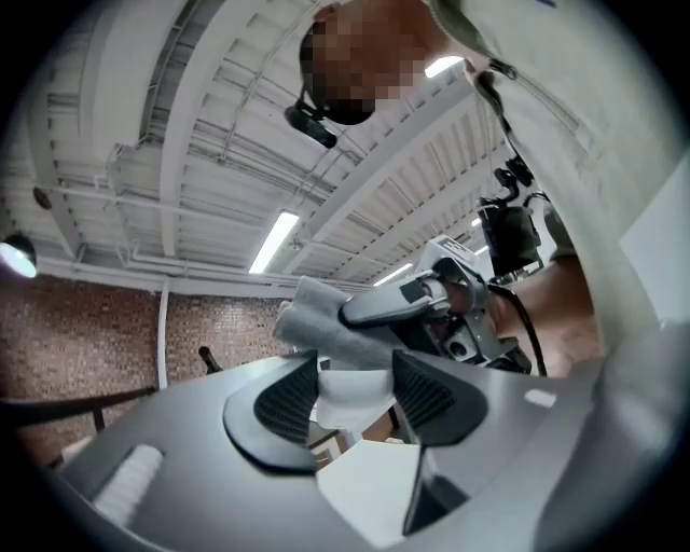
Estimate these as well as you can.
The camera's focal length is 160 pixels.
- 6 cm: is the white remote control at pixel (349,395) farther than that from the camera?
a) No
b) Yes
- b) Yes
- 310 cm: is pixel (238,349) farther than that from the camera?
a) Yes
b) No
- b) No
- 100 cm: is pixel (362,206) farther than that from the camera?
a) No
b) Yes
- b) Yes
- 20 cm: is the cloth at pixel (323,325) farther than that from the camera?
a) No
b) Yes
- a) No
